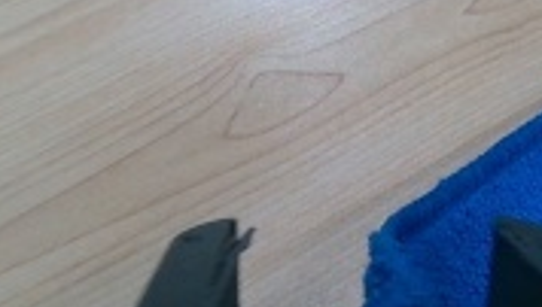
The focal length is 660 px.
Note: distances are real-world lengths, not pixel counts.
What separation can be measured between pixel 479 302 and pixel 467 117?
58mm

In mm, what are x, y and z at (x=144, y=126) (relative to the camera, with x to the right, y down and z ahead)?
(-28, -6, 148)

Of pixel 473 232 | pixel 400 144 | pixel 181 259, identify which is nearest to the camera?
pixel 181 259

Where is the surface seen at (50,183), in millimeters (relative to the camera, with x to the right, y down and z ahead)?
(-46, 7, 140)

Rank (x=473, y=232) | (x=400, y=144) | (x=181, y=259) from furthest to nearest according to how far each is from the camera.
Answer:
(x=400, y=144) → (x=473, y=232) → (x=181, y=259)

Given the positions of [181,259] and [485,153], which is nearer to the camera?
[181,259]

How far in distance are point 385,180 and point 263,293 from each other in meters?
0.04

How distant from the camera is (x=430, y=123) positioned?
0.479ft

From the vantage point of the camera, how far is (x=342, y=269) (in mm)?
125

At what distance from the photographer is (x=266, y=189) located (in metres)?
0.14

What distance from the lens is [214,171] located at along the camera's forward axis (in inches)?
5.52

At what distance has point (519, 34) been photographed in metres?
0.16

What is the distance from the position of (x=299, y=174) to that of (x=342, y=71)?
1.22 inches

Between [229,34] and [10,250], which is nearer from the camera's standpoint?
[10,250]

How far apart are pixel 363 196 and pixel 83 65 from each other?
7.4cm

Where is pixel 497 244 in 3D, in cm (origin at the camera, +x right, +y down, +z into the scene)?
(3.2, 1.3, 9.1)

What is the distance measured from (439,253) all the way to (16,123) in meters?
0.10

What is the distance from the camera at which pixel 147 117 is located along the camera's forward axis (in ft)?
0.49

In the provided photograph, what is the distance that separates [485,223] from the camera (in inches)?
4.42

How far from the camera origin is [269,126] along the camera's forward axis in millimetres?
147

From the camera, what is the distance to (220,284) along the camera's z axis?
0.08 m

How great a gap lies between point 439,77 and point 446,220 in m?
0.05

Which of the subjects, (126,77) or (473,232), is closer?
(473,232)
